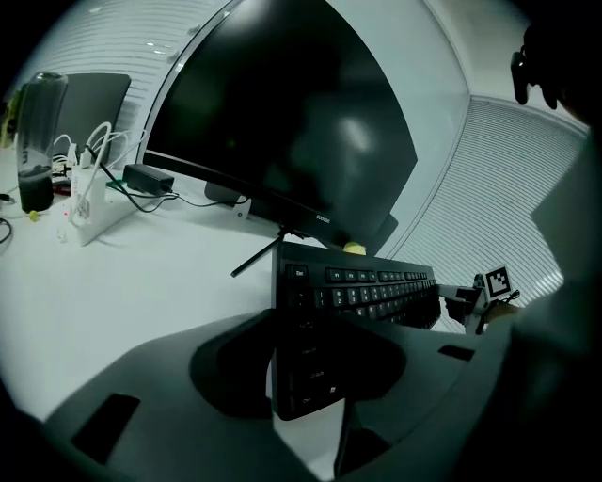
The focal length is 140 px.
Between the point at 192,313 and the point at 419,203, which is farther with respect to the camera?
the point at 419,203

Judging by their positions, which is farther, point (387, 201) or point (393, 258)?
point (393, 258)

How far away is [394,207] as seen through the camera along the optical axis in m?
0.651

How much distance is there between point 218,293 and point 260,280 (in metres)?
0.070

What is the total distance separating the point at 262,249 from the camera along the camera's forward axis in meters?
0.269

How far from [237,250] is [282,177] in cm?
15.0

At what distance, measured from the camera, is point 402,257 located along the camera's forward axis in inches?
31.31

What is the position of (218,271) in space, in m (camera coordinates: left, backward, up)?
(0.114, -0.185, -0.043)

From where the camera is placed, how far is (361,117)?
204mm

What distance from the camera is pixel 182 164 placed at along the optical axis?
127 mm

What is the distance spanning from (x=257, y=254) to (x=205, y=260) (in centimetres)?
8.9

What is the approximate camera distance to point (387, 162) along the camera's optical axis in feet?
1.013

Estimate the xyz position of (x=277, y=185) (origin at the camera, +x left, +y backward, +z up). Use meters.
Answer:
(0.033, -0.207, 0.085)

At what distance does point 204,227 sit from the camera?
0.249m

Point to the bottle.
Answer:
(37,141)

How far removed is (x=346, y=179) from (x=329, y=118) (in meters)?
0.123

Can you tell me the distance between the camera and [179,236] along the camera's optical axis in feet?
0.627

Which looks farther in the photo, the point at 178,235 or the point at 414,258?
the point at 414,258
